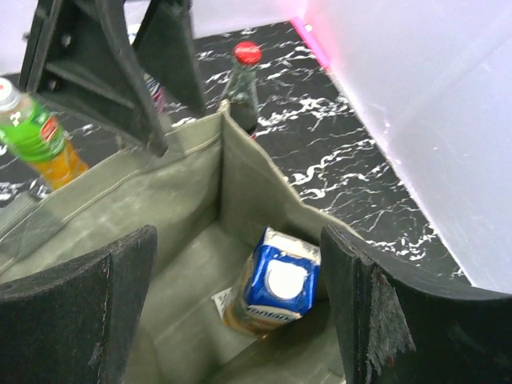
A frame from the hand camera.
<question>find the forward offset of the red cap at (248,52) from the fingertips along the tool axis
A rough figure will do.</question>
<answer>224 mm</answer>
<question>I need the approach-axis distance from the fingertips to the blue juice carton at (273,294). A rough figure will do.</question>
<answer>22 mm</answer>
<question>Distance from the jaw tips to the white cap at (10,95) along the approach axis? A rough figure will do.</question>
<answer>206 mm</answer>
